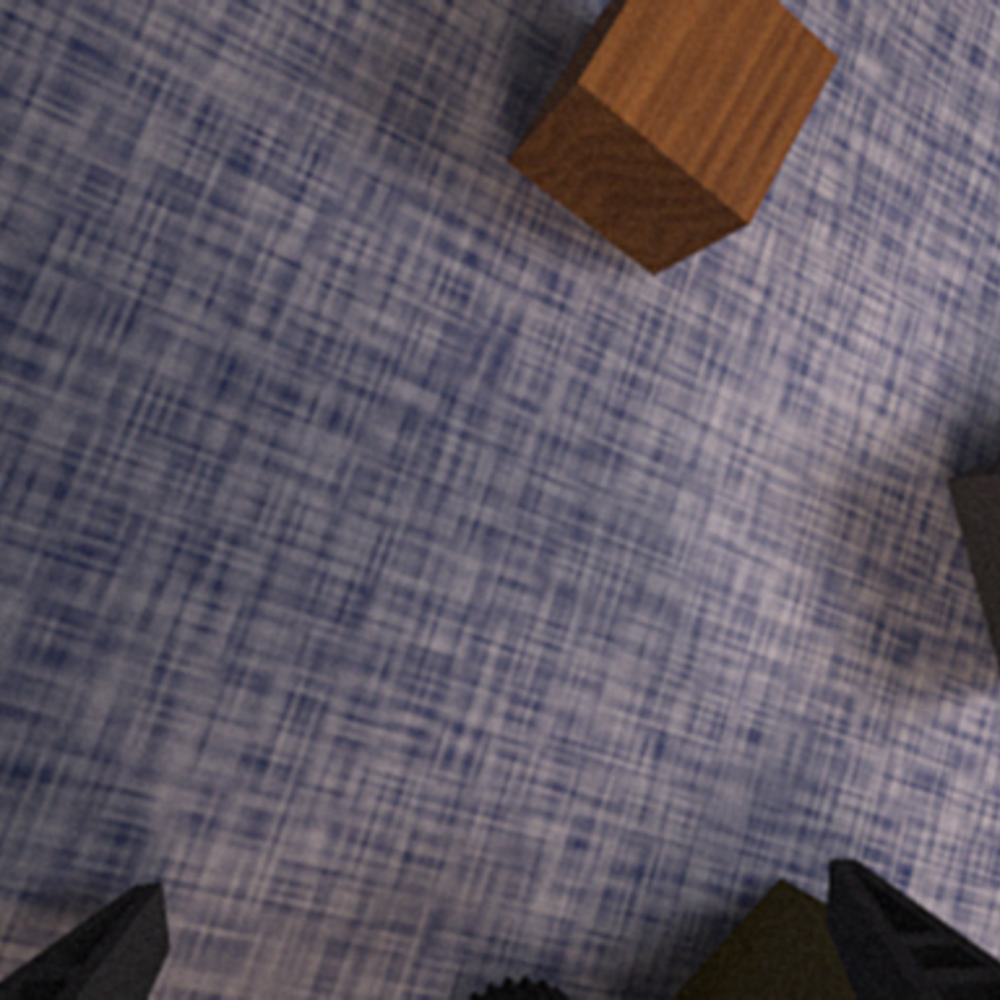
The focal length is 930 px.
Lining the jaws up with the block at (675,121) requires a translation of 1.2 inches right and 4.8 inches up.
From the hand's current position, point (891,579) is to the right.
Depth aside, aligning with point (292,222) needs a move of 1.4 inches left and 4.2 inches up.
Before approaching point (774,662), the arm must first move 2.2 inches right and 0.7 inches up.
Projected onto the approach axis, the distance from the fingertips to the block at (675,121) comes to 1.3 inches.
